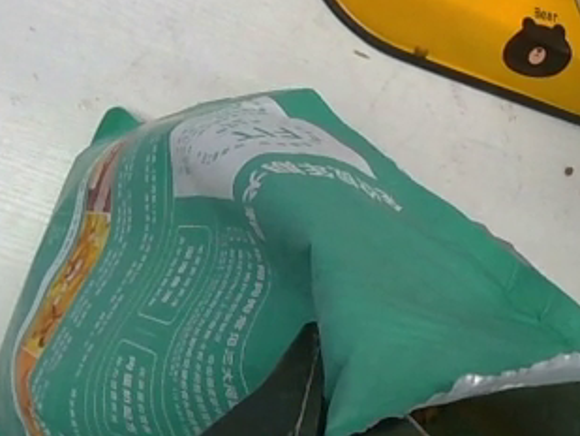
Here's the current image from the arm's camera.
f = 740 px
If you measured from the camera, would the spot at (199, 316) or the spot at (92, 91) be closer? Return JSON. -> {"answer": "spot at (199, 316)"}
If you measured from the camera, would the spot at (258, 250) or the spot at (518, 70) be closer? Return JSON. -> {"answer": "spot at (258, 250)"}
I'd like the distance from the camera to the spot at (224, 40). Answer in centimetres. Return JSON. -> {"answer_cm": 51.3}
distance from camera to the spot at (320, 47) (centimetres)? Return JSON. -> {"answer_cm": 53.0}
What's the range from the camera to the spot at (184, 34) (centimetres)? Return JSON. -> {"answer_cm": 50.6}
